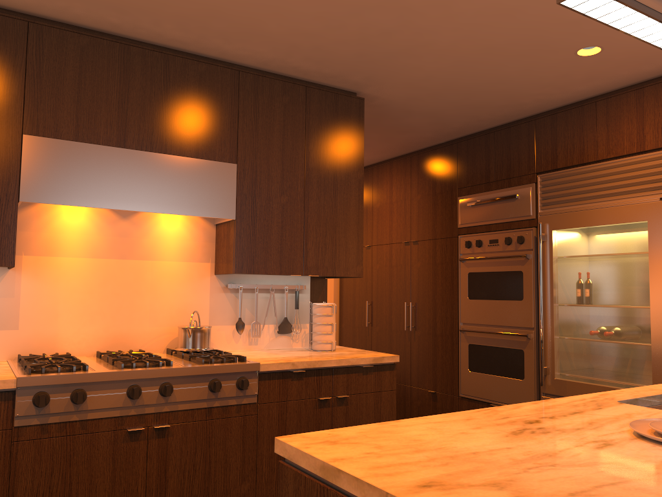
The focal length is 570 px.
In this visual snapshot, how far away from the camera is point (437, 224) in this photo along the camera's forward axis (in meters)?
4.96

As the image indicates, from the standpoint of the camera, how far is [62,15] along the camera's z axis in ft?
9.08

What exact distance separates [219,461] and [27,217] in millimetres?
1575

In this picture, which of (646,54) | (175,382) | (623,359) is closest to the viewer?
(175,382)

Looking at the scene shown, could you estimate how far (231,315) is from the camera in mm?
3512

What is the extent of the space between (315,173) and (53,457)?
2.05 metres

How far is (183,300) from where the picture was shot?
3.36 metres

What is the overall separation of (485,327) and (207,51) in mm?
2842

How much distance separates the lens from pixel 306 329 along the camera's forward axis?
379cm

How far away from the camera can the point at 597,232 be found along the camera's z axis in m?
3.70

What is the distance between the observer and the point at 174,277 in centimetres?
334

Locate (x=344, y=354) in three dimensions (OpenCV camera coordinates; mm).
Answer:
(78, 619, 3359)

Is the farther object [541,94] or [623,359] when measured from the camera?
[541,94]

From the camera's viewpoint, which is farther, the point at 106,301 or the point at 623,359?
the point at 623,359

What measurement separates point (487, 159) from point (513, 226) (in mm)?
611

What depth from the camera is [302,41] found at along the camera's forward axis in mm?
3020

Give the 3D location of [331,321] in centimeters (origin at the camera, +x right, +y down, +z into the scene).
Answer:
(1, 45, 350)

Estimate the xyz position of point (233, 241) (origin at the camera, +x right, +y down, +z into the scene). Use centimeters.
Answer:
(-55, -4, 324)

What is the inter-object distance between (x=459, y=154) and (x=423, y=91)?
45.8 inches

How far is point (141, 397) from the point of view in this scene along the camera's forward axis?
256cm

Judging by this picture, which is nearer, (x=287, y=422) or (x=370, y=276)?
(x=287, y=422)

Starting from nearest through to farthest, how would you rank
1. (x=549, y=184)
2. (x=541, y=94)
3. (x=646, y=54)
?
(x=646, y=54) < (x=541, y=94) < (x=549, y=184)

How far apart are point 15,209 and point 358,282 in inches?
148
